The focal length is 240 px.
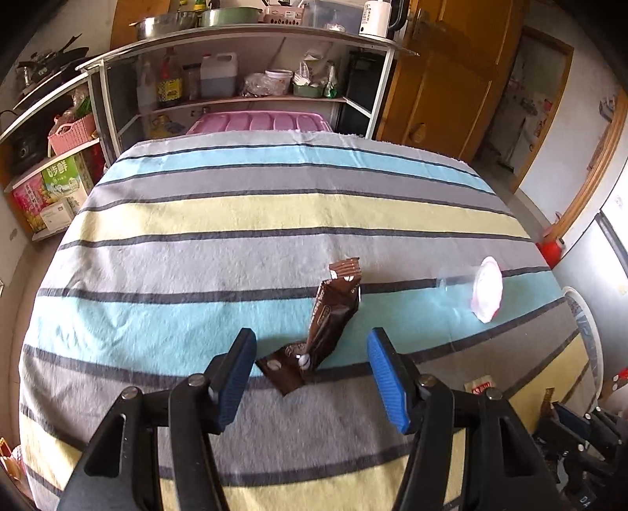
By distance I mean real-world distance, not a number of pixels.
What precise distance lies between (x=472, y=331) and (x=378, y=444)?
0.349 ft

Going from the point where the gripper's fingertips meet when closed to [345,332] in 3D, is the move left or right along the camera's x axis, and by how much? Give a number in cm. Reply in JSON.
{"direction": "right", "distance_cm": 2.0}

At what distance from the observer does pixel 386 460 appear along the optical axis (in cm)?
9.1

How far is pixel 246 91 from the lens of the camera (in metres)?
0.824

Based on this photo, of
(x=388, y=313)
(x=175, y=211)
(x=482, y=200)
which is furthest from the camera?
(x=482, y=200)

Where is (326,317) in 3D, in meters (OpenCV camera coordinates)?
(0.008, 0.024, 0.121)

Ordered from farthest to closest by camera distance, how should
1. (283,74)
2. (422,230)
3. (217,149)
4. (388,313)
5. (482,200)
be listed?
1. (283,74)
2. (482,200)
3. (217,149)
4. (422,230)
5. (388,313)

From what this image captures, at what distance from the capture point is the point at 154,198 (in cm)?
18.3

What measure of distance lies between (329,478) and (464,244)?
225 millimetres

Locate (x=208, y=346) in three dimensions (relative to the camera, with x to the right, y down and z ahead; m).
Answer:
(-0.055, 0.041, 0.118)

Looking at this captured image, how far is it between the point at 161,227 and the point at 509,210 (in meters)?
0.462

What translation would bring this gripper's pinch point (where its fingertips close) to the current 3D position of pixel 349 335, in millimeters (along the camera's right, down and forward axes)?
(23, 2, 3)

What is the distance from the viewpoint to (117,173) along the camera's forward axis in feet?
0.670

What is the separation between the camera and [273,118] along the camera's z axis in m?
0.829

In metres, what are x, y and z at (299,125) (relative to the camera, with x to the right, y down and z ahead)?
(-0.041, -0.545, 0.798)

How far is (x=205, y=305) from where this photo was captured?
132 millimetres

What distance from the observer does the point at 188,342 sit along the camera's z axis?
11.7 centimetres

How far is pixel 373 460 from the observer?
0.091m

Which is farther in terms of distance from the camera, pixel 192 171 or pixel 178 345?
pixel 192 171

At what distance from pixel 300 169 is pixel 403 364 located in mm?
211

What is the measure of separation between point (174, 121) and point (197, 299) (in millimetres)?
1139

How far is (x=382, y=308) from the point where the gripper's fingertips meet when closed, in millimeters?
50

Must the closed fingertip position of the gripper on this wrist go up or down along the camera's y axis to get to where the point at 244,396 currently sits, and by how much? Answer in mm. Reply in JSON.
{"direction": "down", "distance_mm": 28}

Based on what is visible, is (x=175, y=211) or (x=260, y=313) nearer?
(x=260, y=313)

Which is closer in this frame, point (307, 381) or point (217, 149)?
point (307, 381)

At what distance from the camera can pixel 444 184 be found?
276 mm

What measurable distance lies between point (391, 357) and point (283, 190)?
0.168 metres
